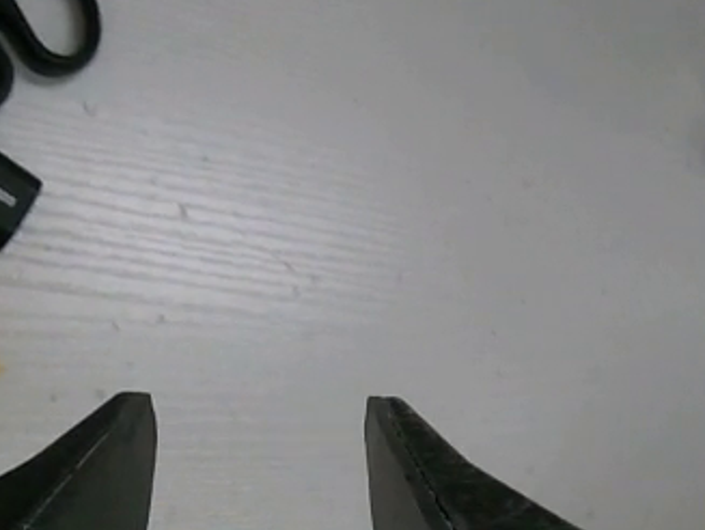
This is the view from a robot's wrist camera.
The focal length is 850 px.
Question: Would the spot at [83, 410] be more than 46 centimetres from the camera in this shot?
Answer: No.

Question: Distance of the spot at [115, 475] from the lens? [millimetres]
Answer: Its depth is about 112 millimetres.

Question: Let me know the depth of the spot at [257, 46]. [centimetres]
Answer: Roughly 28.2 centimetres.

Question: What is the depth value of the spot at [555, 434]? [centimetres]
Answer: It's 32.3 centimetres away.

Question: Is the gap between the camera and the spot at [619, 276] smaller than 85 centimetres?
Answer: Yes.

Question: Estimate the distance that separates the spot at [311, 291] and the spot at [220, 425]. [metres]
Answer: Somewhere around 0.054 metres.

